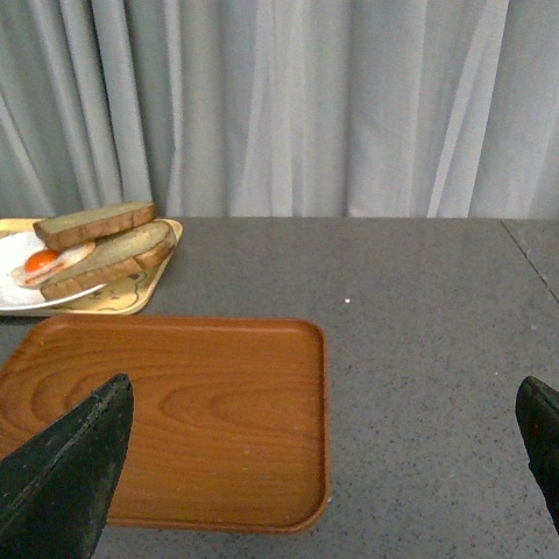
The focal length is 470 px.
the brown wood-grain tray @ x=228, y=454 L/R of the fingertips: Left.
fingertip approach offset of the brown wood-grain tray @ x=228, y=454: 172 mm.
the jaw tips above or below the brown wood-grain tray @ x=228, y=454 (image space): Above.
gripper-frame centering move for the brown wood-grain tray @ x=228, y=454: 54 mm to the left, then 228 mm down.
